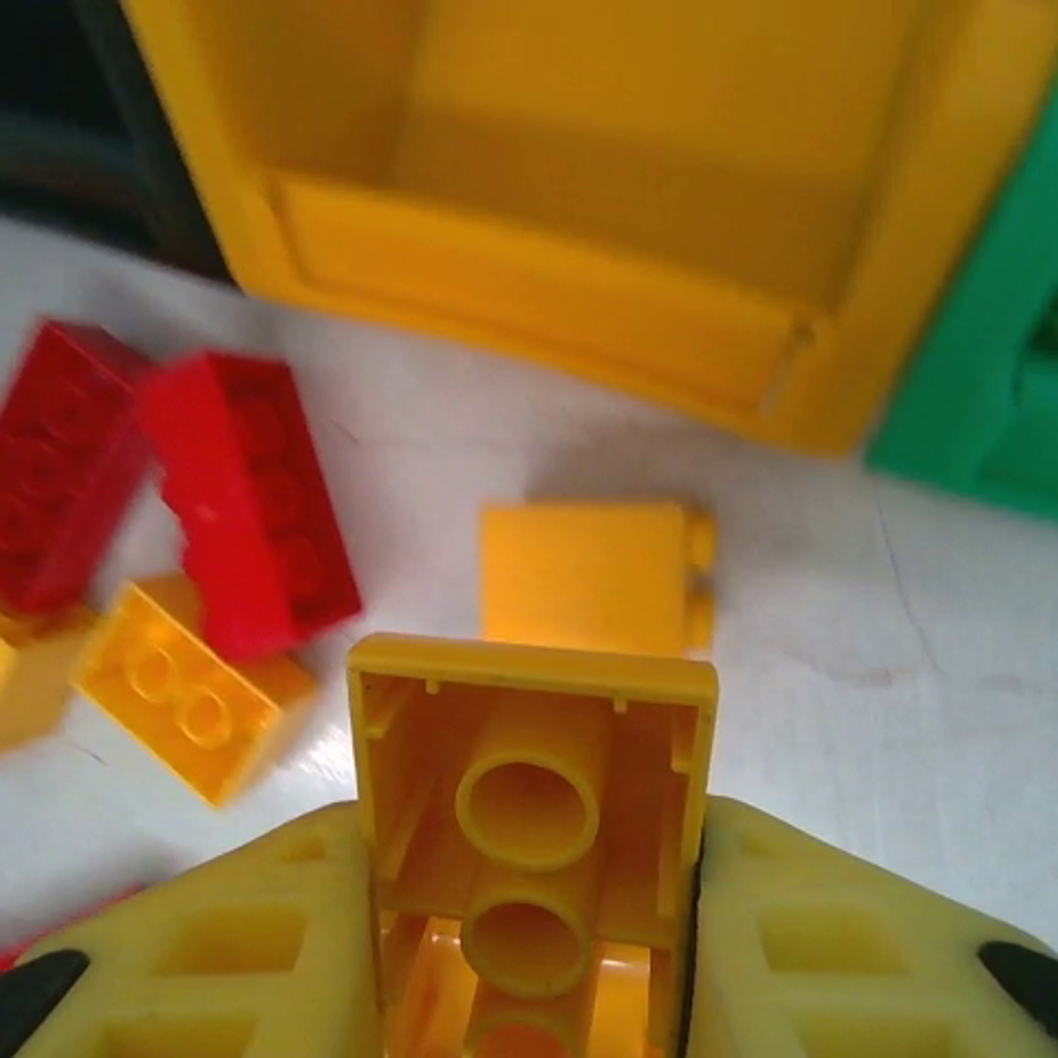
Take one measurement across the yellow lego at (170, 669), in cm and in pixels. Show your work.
True size ~ 5.0 cm
Edges: (105, 619), (278, 752)
Size in pixels = sqrt((278 - 105)**2 + (752 - 619)**2) = 218 px
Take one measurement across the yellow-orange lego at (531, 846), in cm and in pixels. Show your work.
True size ~ 3.1 cm
Edges: (371, 846), (697, 846)
Size in pixels = 697 - 371 = 326 px
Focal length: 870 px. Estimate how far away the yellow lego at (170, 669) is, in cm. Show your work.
Depth = focal length * true size / size in pixels = 870 * 5.0 / 218 = 20.0 cm
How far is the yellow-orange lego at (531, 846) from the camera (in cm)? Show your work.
Depth = focal length * true size / size in pixels = 870 * 3.1 / 326 = 8.3 cm
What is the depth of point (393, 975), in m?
0.089
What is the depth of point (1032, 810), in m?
0.171
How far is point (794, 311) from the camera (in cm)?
13.0
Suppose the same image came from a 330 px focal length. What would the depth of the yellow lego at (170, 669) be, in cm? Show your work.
Depth = focal length * true size / size in pixels = 330 * 5.0 / 218 = 7.6 cm
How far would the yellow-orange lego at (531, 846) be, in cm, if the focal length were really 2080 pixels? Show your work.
Depth = focal length * true size / size in pixels = 2080 * 3.1 / 326 = 19.8 cm
